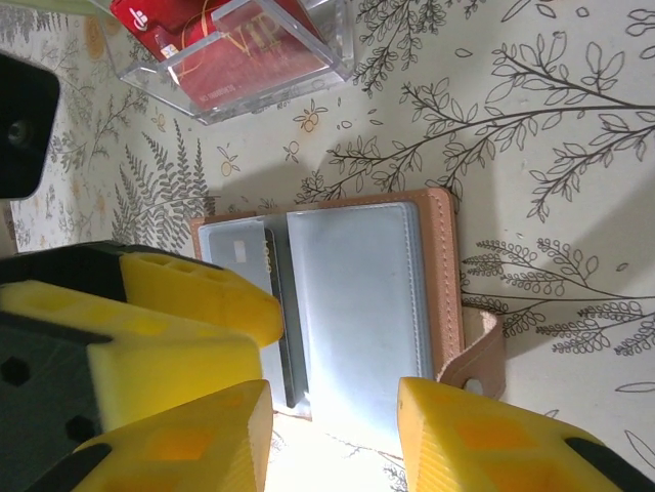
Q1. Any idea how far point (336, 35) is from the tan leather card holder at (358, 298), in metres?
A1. approximately 0.103 m

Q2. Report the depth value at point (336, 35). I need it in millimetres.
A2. approximately 155 mm

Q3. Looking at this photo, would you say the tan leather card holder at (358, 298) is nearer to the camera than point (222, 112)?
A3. yep

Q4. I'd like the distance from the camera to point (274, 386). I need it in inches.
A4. approximately 7.6 in

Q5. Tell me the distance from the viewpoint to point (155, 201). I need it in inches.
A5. approximately 10.6 in

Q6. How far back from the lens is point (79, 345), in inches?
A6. approximately 3.1 in

